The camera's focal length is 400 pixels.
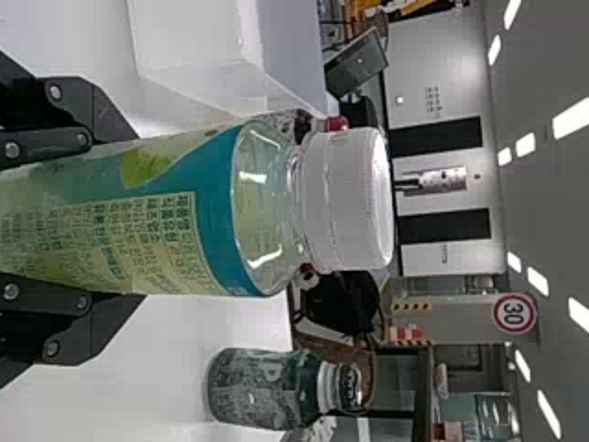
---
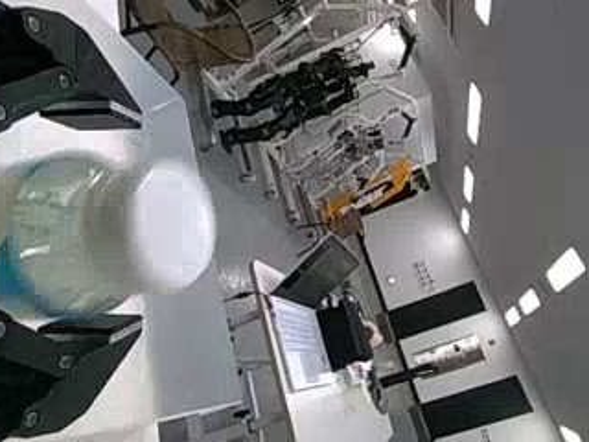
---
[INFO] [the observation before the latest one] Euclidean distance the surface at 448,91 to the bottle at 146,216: 7.272 m
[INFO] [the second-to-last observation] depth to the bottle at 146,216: 0.110 m
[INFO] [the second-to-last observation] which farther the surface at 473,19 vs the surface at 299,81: the surface at 473,19
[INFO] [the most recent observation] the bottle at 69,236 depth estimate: 0.137 m
